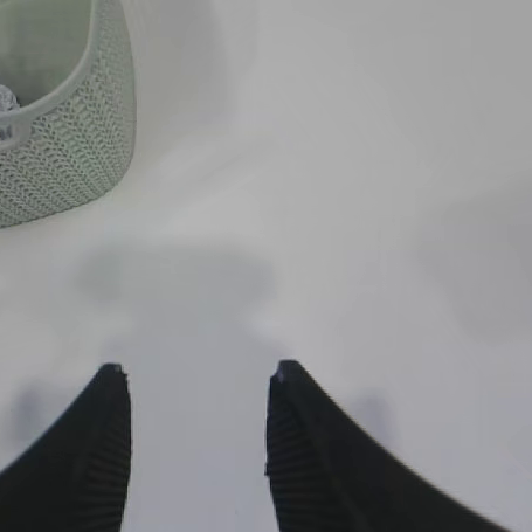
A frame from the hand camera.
lateral offset of the basket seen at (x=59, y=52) from the gripper fingers in meters?
Left by 0.079 m.
By how much should the gripper move forward to bring its tips level with the basket in meters?
0.286 m.
The basket: how far above or below the gripper axis, as the wrist camera sees it in meters?
Up by 0.041 m.
